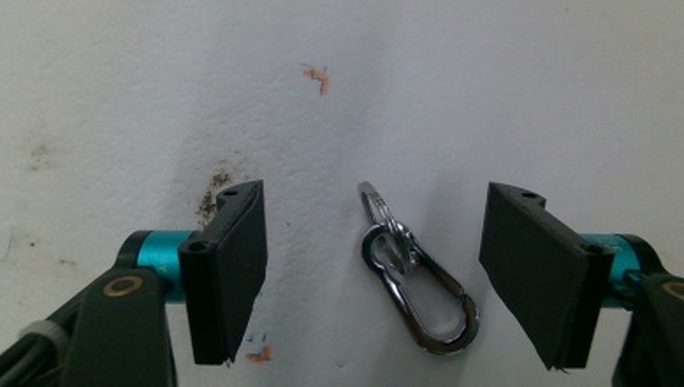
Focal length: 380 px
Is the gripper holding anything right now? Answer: No, its jaws are open and empty
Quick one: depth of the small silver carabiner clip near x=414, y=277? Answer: Along the camera's viewing axis, the small silver carabiner clip near x=414, y=277 is 0.132 metres out.
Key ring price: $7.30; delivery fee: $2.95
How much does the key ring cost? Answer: $7.30
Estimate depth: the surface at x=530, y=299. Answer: The depth of the surface at x=530, y=299 is 0.081 metres.
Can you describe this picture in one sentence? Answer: Two black gripper jaws with teal parts are open on either side of a silver carabiner with a metal ring, which lies on a marked white surface.
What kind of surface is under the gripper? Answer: A white surface with dark smudges
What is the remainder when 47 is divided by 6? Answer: 5
